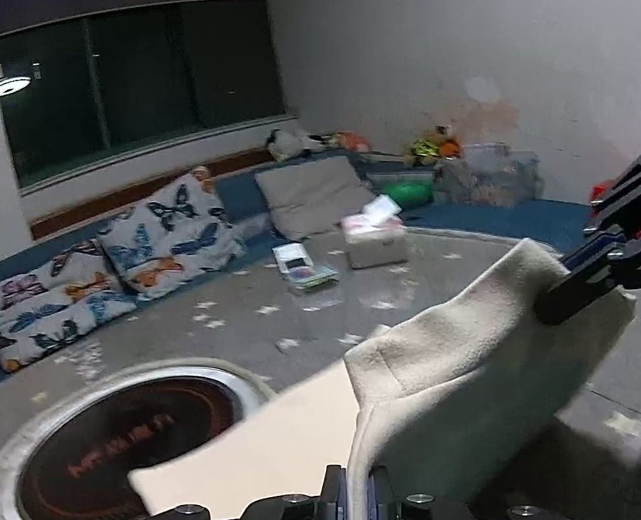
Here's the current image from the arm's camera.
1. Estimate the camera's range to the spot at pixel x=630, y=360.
It's 0.364 m away.
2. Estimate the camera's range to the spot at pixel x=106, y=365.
It's 0.580 m away.
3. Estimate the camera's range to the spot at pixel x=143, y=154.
It's 2.769 m away.
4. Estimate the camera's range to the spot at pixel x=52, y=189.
It's 2.406 m away.
